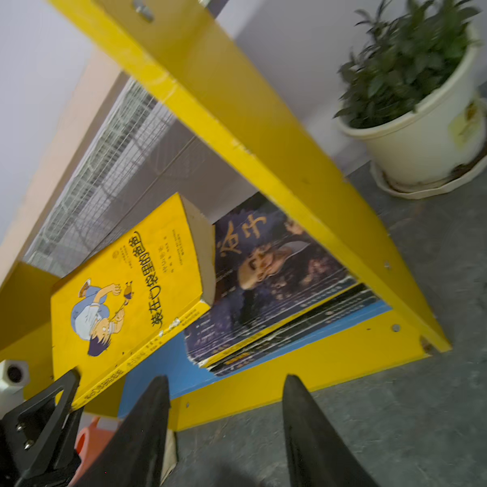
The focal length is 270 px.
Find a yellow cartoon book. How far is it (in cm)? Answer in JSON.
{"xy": [140, 289], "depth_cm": 28.8}
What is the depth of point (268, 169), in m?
0.149
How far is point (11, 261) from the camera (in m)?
0.198
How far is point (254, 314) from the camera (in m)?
0.272
